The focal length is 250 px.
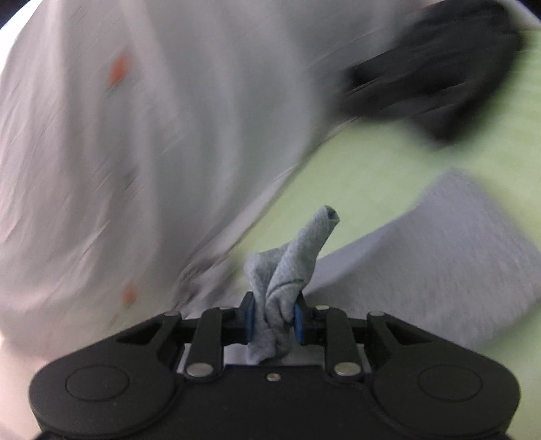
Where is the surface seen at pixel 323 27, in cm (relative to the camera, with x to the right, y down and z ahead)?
(7.7, -34.2, 30.4)

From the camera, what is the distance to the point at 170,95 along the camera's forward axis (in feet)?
1.120

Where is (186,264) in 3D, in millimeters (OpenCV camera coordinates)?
(-197, 62, 526)

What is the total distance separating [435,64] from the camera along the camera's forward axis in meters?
0.184

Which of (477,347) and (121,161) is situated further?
(121,161)

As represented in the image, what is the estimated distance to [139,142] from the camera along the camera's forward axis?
373mm

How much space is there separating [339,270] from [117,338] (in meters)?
0.217

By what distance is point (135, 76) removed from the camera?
1.012 ft

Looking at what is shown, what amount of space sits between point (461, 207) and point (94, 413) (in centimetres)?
24.7

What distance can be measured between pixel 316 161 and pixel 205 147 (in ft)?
0.642

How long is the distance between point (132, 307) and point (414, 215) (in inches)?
24.56

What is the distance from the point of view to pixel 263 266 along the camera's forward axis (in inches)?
5.97

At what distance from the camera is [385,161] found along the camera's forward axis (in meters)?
0.284

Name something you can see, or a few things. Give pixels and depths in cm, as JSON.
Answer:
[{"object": "grey hoodie fabric", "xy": [291, 267], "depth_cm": 13.2}, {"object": "dark garment", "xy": [436, 74], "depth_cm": 18.8}]

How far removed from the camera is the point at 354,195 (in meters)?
0.298

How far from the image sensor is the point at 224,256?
0.461 metres

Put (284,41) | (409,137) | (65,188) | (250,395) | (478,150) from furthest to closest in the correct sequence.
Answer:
(65,188), (284,41), (409,137), (478,150), (250,395)

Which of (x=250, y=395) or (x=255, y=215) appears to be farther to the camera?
(x=255, y=215)
